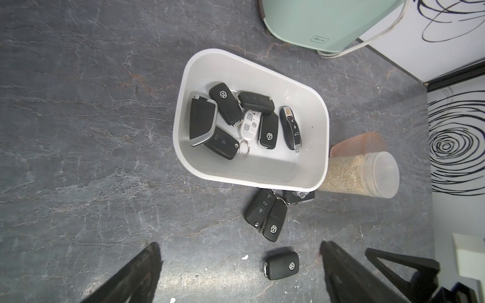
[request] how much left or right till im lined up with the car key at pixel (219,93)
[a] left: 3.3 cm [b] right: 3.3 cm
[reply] [a] left: 3.3 cm
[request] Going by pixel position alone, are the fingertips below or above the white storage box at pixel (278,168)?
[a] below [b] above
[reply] [a] below
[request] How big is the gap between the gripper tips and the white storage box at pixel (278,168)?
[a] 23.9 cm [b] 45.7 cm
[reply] [a] 23.9 cm
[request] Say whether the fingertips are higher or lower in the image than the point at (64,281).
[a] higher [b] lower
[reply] [a] higher
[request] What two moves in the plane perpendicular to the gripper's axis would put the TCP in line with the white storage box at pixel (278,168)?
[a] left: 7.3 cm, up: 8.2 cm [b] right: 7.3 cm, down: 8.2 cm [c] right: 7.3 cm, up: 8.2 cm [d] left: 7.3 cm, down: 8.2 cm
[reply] [b] right: 7.3 cm, down: 8.2 cm
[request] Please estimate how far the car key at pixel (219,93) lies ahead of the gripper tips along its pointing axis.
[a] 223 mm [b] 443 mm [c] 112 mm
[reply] [a] 223 mm
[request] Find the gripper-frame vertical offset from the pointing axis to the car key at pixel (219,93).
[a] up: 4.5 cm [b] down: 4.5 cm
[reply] [a] up: 4.5 cm
